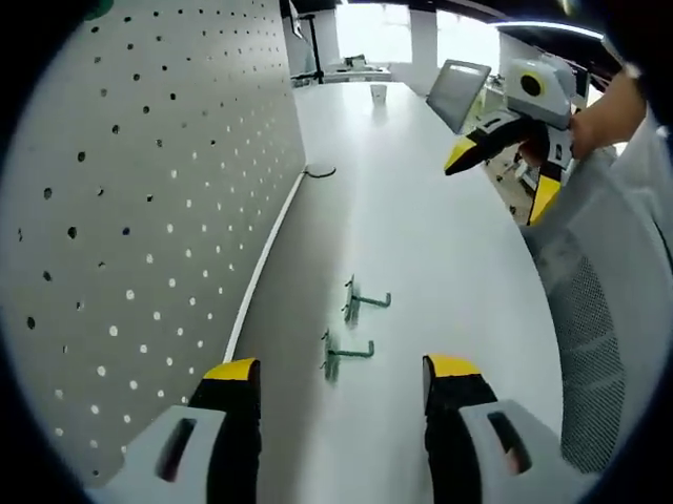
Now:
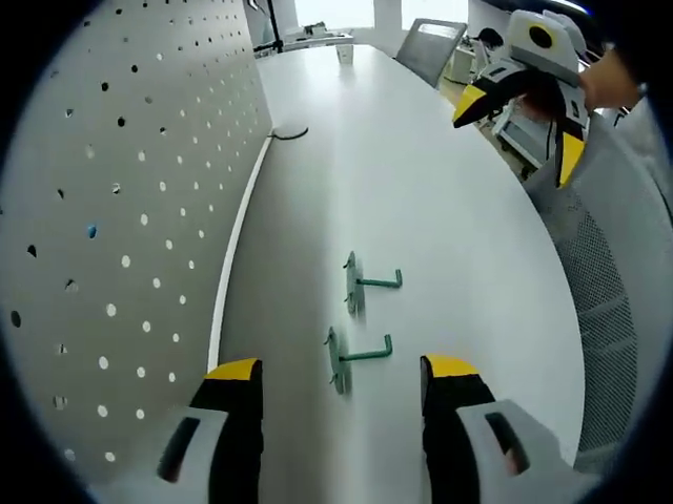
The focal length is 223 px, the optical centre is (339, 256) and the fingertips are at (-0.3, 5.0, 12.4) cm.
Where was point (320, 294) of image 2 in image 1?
[324, 304]
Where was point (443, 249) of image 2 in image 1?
[431, 280]
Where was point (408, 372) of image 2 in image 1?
[385, 372]
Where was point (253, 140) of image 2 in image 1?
[287, 175]
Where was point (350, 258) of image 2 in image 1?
[351, 280]
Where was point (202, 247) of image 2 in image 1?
[218, 261]
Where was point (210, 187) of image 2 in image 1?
[232, 209]
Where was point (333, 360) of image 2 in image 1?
[326, 352]
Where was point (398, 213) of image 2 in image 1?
[398, 248]
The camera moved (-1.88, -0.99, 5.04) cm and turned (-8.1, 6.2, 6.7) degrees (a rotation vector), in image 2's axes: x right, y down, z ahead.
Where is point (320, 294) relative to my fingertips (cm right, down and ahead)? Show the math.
Same point in image 1: (324, 304)
Lens distortion: small
With the camera's turn undone = (324, 304) rotated by (8.1, -6.2, -6.7) degrees = (304, 275)
Parallax in y = 275 - 294 = -19 px
Pixels from centre = 275 - 256 = 19 px
Depth = (focal length * move down - pixels from centre * move ahead) / parallax = (223 * (-0.99) - 19 * 5.04) / (-19) = (-220.77 - 95.76) / (-19) = -316.53 / (-19) = 16.7 cm
Right of the camera = (x - centre x) * depth / focal length = (320 - 339) * 16.7 / 223 = -1.4 cm
Down from the camera = (y - centre y) * depth / focal length = (294 - 256) * 16.7 / 223 = 2.8 cm
From the fingertips = (right, down, depth) - fingertips = (-1.4, 2.8, 16.7) - (-0.3, 5.0, 12.4) = (-1.1, -2.2, 4.3) cm
Between the fingers? no
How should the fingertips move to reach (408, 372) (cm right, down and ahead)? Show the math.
Same point in image 1: (385, 372)
Lens distortion: large, but it mostly cancels out here
With the camera's turn undone = (385, 372) rotated by (8.1, -6.2, -6.7) degrees = (369, 329)
Parallax in y = 329 - 372 = -43 px
Pixels from centre = 329 - 256 = 73 px
Depth = (focal length * move down - pixels from centre * move ahead) / parallax = (223 * (-0.99) - 73 * 5.04) / (-43) = (-220.77 - 367.92) / (-43) = -588.69 / (-43) = 13.7 cm
Right of the camera ≈ 4.9 cm
Down from the camera ≈ 8.2 cm
From the fingertips = (right, down, depth) - fingertips = (4.9, 8.2, 13.7) - (-0.3, 5.0, 12.4) = (5.2, 3.2, 1.3) cm
Between the fingers? no
